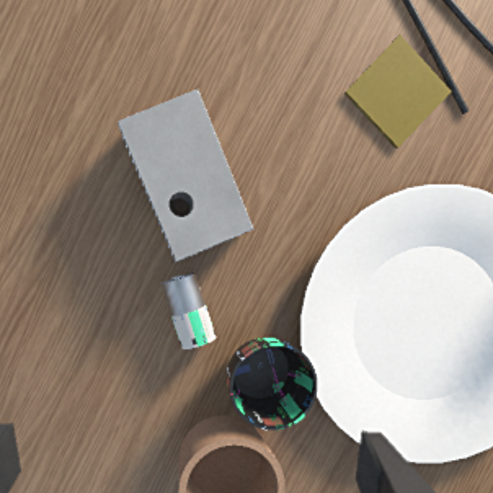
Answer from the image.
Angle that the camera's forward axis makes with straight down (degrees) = 10
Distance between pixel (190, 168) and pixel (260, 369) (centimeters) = 15.8
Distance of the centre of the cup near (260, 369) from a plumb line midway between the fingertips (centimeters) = 7.6
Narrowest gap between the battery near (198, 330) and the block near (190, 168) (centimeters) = 1.1
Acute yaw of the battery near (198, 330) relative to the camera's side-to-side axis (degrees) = 73
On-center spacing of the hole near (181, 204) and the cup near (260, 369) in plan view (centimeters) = 13.5
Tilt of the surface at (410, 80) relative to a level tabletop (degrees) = 0
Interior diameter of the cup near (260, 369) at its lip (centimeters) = 5.6
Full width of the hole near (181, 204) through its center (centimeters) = 1.6
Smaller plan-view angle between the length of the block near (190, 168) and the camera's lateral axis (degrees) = 68
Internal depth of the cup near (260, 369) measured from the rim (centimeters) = 4.6
